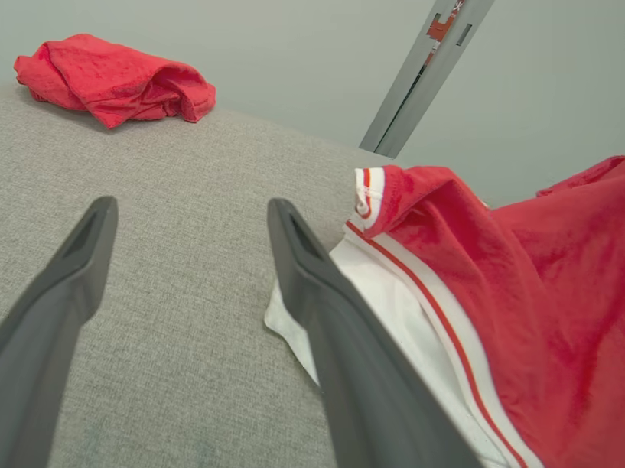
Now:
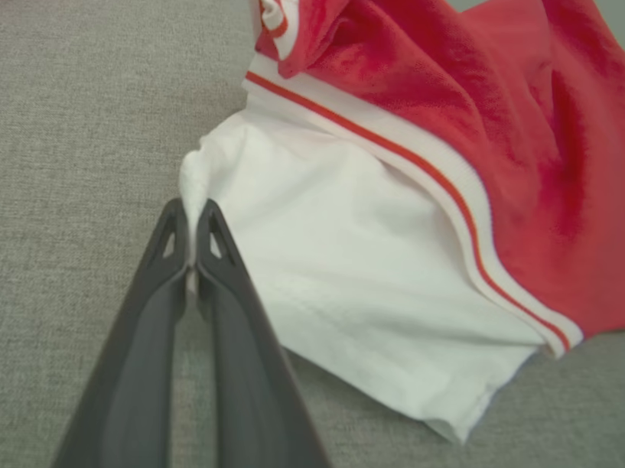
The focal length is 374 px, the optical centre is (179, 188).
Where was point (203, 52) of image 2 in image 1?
[299, 187]
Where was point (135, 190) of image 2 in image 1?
[249, 265]
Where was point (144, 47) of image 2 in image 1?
[260, 176]
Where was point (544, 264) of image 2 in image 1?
[515, 377]
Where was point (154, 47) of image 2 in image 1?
[267, 177]
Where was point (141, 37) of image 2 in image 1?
[258, 168]
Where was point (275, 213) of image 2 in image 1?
hidden
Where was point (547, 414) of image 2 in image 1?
out of view
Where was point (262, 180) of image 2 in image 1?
hidden
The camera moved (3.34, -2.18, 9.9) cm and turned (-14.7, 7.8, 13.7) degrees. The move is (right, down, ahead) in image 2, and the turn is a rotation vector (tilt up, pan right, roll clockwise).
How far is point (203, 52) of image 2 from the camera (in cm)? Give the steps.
In image 1: (299, 187)
Lens distortion: small
Corrected for the turn = (299, 187) rotated by (14.7, -7.8, -13.7) degrees = (234, 68)
Disparity in x = 234 - 203 = 31 px
Pixels from centre = 234 - 179 = 55 px
Depth = (focal length * move right - pixels from centre * move ahead) / disparity = (374 * 3.34 - 55 * 9.9) / 31 = (1249.16 - 544.5) / 31 = 704.66 / 31 = 22.7 cm
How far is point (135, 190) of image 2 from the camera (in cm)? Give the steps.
In image 1: (249, 265)
Lens distortion: small
Corrected for the turn = (249, 265) rotated by (14.7, -7.8, -13.7) degrees = (201, 156)
Disparity in x = 201 - 135 = 66 px
Pixels from centre = 201 - 179 = 22 px
Depth = (focal length * move right - pixels from centre * move ahead) / disparity = (374 * 3.34 - 22 * 9.9) / 66 = (1249.16 - 217.8) / 66 = 1031.36 / 66 = 15.6 cm
